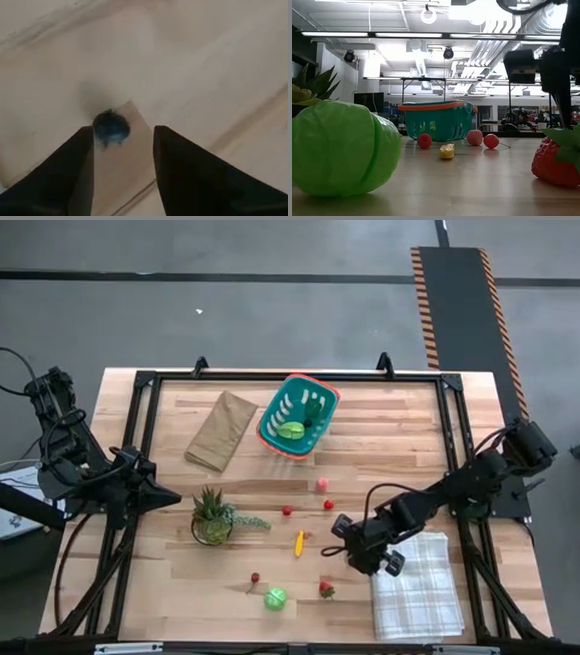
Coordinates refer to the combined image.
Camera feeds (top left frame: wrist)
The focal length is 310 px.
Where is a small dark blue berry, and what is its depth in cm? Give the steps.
Location: (112, 128)
Edges: (104, 112), (117, 144)
Size in pixels = √((117 - 104)² + (144 - 112)²) = 35 px
True size ≈ 1.4 cm
Distance from the camera = focal length × true size / size in pixels = 310 × 1.4 / 35 = 12.4 cm
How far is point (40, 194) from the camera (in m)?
0.061
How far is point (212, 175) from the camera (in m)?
0.070
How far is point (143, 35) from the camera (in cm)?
14.1
